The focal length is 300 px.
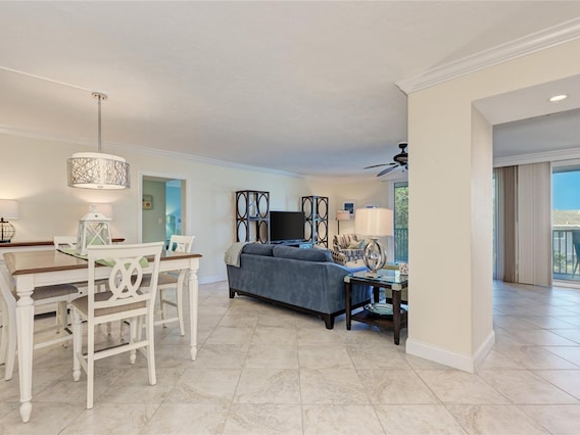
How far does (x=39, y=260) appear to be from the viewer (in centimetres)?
228

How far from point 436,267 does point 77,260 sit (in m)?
2.91

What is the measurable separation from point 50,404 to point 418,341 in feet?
9.25

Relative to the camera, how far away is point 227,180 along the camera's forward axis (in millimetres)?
6222

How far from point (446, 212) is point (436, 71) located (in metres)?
1.14

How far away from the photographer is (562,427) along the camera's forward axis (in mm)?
1772

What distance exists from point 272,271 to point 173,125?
2.28 meters

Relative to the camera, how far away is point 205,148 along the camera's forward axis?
4.97m

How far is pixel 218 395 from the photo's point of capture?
205 centimetres

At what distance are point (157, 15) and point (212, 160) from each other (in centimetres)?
416

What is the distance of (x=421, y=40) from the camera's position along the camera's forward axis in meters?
2.05

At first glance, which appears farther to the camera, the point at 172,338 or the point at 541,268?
the point at 541,268

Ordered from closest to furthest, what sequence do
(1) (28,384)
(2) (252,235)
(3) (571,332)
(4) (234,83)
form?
(1) (28,384) < (4) (234,83) < (3) (571,332) < (2) (252,235)

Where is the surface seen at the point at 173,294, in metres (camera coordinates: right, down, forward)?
(-2.06, 1.35, 5.18)

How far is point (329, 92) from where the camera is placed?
2.90m

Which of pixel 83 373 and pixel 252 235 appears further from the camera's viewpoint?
pixel 252 235

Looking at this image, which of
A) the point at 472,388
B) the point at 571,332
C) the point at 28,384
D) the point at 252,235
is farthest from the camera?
the point at 252,235

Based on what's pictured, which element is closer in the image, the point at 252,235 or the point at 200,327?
the point at 200,327

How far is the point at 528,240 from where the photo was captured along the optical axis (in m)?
5.80

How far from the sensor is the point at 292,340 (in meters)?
3.03

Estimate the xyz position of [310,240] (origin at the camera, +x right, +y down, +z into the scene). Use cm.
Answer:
(54, 61, 796)

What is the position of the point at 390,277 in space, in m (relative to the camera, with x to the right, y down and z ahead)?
(1.09, 0.65, 3.29)

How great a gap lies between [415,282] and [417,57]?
182cm
